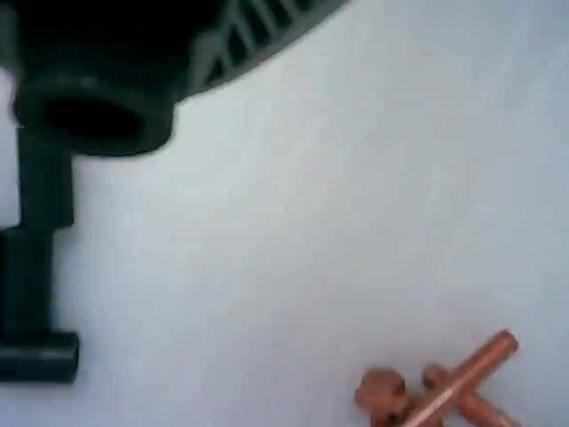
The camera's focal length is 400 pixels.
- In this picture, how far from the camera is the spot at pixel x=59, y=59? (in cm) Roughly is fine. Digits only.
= 6
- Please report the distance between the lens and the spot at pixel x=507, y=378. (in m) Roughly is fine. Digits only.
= 0.31
